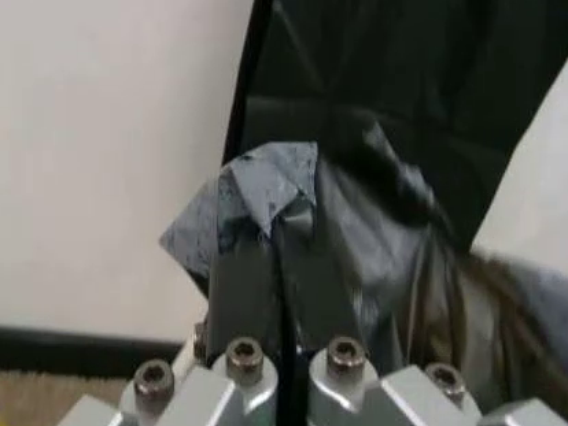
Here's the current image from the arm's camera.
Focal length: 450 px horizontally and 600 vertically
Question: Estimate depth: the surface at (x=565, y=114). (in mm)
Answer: 574 mm

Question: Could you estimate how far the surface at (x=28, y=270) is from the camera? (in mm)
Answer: 449 mm

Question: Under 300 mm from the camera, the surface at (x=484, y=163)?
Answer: no

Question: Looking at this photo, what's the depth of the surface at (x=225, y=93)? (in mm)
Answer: 436 mm

